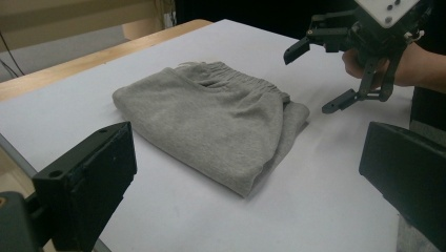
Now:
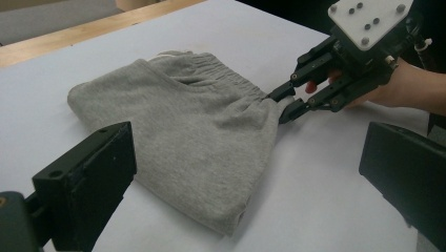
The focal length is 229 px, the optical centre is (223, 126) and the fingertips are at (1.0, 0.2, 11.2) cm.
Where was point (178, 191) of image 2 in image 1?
[207, 159]
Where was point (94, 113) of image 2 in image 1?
[135, 107]
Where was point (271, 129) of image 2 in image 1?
[277, 116]
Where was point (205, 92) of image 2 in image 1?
[220, 92]
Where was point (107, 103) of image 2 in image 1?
[145, 100]
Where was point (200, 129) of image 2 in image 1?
[219, 117]
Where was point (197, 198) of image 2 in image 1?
[222, 163]
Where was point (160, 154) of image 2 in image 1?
[190, 133]
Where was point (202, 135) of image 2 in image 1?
[221, 121]
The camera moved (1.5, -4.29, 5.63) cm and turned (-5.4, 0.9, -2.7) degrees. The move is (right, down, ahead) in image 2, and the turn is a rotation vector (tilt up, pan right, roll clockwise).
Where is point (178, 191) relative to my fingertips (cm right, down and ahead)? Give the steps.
Same point in image 1: (207, 159)
Lens distortion: small
Corrected for the turn = (207, 159) rotated by (5.4, -0.9, 2.7) degrees = (203, 136)
Disparity in y = 136 - 191 = -55 px
Pixels from centre = 136 - 126 = 10 px
Depth = (focal length × move down - pixels from centre × move ahead) / disparity = (229 × (-4.29) - 10 × 5.63) / (-55) = (-982.41 - 56.3) / (-55) = -1038.71 / (-55) = 18.9 cm
Right of the camera = (x - centre x) × depth / focal length = (178 - 223) × 18.9 / 229 = -3.7 cm
Down from the camera = (y - centre y) × depth / focal length = (191 - 126) × 18.9 / 229 = 5.4 cm
From the fingertips = (right, down, depth) - fingertips = (-3.7, 5.4, 18.9) - (1.0, 0.2, 11.2) = (-4.7, 5.2, 7.7) cm
Would closing now pinch that exact spot? no
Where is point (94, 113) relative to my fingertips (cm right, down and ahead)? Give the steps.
Same point in image 1: (135, 107)
Lens distortion: small
Corrected for the turn = (135, 107) rotated by (5.4, -0.9, 2.7) degrees = (131, 81)
Disparity in x = 131 - 94 = 37 px
Pixels from centre = 131 - 223 = -92 px
Depth = (focal length × move right - pixels from centre × move ahead) / disparity = (229 × 1.5 - (-92) × 5.63) / 37 = (343.5 - (-517.96)) / 37 = 861.46 / 37 = 23.3 cm
Right of the camera = (x - centre x) × depth / focal length = (94 - 223) × 23.3 / 229 = -13.1 cm
Down from the camera = (y - centre y) × depth / focal length = (113 - 126) × 23.3 / 229 = -1.3 cm
From the fingertips = (right, down, depth) - fingertips = (-13.1, -1.3, 23.3) - (1.0, 0.2, 11.2) = (-14.1, -1.5, 12.1) cm
Would closing now pinch that exact spot? no
